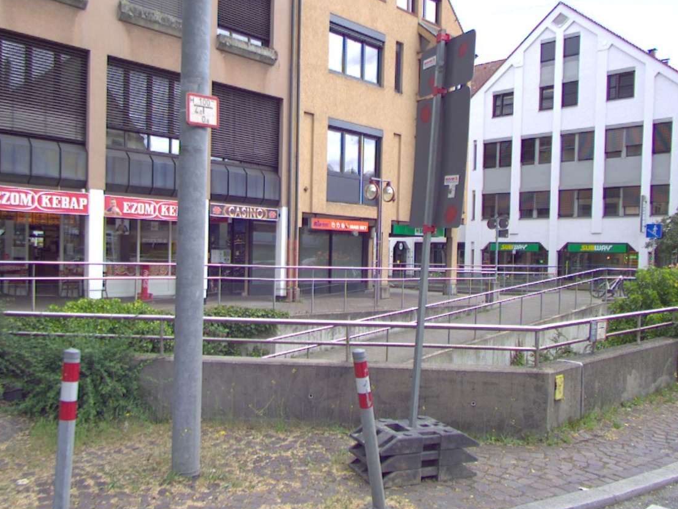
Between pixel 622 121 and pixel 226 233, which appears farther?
pixel 622 121

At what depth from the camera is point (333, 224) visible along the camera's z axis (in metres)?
21.6

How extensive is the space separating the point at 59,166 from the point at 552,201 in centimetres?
3243

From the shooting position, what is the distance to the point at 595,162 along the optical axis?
3834 centimetres

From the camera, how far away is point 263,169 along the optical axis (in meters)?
19.1

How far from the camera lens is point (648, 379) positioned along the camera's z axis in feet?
23.2

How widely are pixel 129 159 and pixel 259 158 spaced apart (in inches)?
183

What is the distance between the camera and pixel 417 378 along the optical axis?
12560 millimetres

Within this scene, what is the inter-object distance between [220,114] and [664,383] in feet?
19.9

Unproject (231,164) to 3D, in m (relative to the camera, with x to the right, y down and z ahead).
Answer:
(-3.31, -2.63, 18.36)

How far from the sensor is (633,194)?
121 ft

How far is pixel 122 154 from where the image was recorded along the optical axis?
612 inches

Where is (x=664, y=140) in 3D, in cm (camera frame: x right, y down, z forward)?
(1952, -664, 3947)

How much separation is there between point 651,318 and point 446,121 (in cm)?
581

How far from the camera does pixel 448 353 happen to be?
15.9 metres

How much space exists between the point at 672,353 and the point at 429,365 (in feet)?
26.1

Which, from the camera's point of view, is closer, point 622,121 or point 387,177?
point 387,177

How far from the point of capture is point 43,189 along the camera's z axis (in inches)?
551

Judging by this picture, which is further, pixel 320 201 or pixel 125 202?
pixel 320 201

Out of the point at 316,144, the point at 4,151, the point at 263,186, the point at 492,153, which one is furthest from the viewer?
the point at 492,153

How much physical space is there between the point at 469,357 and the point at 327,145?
8.62 metres

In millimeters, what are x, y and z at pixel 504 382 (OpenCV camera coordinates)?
(3854, 2929, 14829)

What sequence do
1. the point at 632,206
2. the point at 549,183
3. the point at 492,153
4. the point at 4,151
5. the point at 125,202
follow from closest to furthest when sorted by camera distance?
the point at 4,151, the point at 125,202, the point at 632,206, the point at 549,183, the point at 492,153
